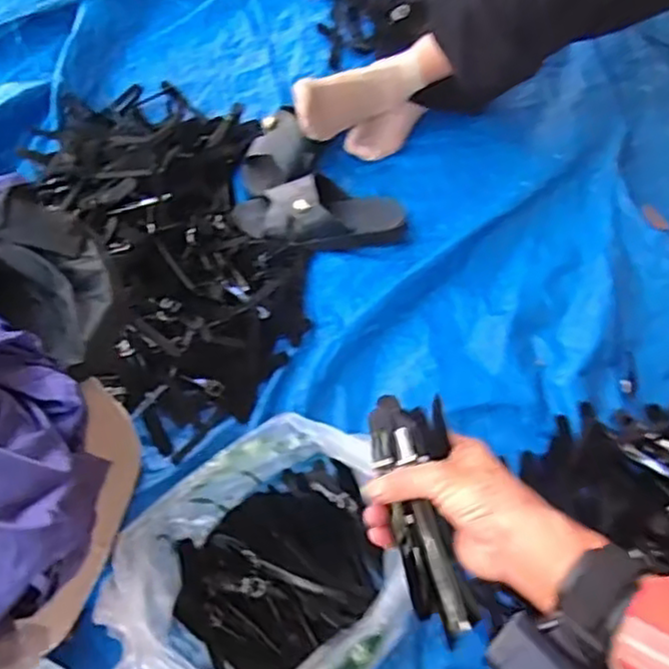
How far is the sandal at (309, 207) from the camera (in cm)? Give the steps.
Endpoints: (236, 204), (404, 236)
Real size ≈ 22.5 cm
Apparent size = √((404 − 236)² + (236 − 204)²) = 171 px
Focal length ≈ 680 px
Depth = focal length × real size ÷ apparent size = 680 × 22.5 ÷ 171 = 89.5 cm
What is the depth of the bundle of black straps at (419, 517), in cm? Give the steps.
Endpoints: (408, 409), (450, 646)
Real size ≈ 16.1 cm
Apparent size = √((450 − 408)² + (646 − 409)²) = 241 px
Depth = focal length × real size ÷ apparent size = 680 × 16.1 ÷ 241 = 45.4 cm
